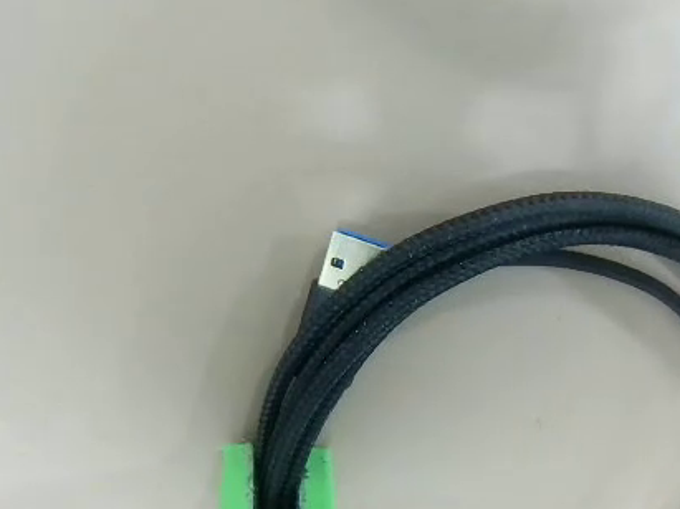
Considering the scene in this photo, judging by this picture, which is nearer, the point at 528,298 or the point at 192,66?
the point at 192,66

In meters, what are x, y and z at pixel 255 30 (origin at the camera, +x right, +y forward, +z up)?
(-0.017, 0.118, 0.047)

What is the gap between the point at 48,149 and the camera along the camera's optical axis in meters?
0.122

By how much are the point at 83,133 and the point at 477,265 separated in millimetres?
89

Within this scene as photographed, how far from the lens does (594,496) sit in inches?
6.32

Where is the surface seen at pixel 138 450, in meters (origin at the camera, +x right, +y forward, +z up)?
(-0.053, 0.146, -0.051)

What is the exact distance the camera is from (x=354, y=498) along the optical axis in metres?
0.154

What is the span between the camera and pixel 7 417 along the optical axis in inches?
5.55

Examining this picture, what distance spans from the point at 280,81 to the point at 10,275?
0.078 meters

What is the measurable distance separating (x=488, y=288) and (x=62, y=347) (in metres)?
0.104

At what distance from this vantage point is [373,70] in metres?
0.122

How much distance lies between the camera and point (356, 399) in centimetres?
14.5

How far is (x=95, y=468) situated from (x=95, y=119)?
92 millimetres

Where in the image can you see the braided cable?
(593, 412)

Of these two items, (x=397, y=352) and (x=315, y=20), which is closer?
(x=315, y=20)

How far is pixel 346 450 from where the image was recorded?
14.9 centimetres

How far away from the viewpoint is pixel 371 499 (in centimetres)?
15.5
